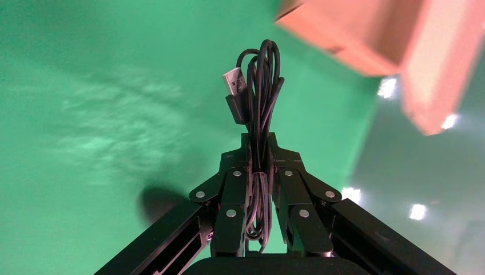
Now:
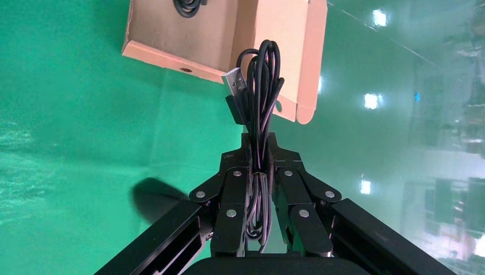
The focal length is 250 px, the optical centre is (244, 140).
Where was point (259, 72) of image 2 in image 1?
moved
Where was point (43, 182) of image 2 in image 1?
[179, 139]
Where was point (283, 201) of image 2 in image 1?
on the gripper
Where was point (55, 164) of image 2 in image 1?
[192, 124]
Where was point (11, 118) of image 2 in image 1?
[168, 70]
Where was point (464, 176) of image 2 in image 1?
out of view
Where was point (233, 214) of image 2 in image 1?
on the gripper
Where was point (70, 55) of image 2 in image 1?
[229, 15]
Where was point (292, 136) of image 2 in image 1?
[411, 147]
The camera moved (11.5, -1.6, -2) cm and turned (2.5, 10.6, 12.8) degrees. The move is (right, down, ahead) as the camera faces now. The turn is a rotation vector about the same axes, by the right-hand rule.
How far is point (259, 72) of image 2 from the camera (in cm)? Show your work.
In image 1: it moved, so can't triangulate
Depth ≈ 13.3 cm
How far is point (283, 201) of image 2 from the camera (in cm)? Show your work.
In image 1: it moves with the camera, so can't triangulate
Depth ≈ 10.0 cm
